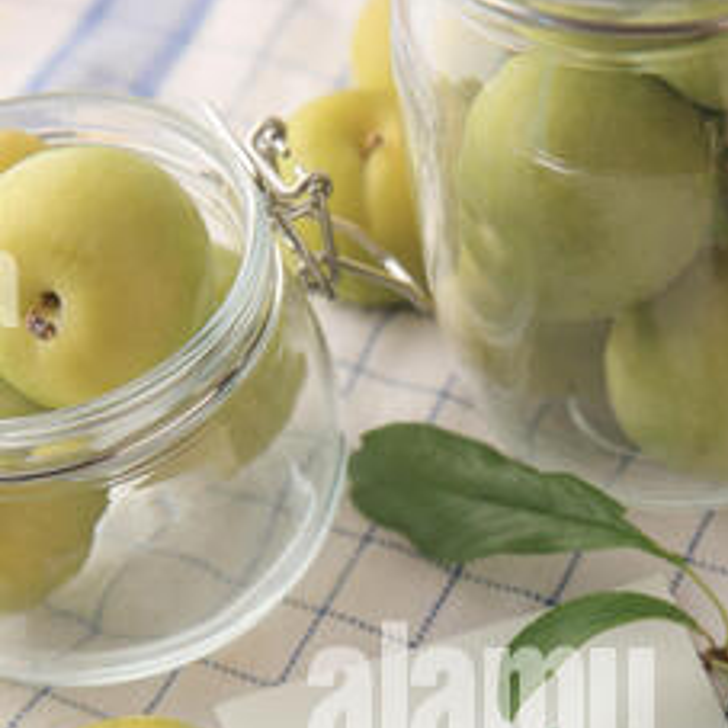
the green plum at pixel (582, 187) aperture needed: 45 mm
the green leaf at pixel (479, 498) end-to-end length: 61 mm
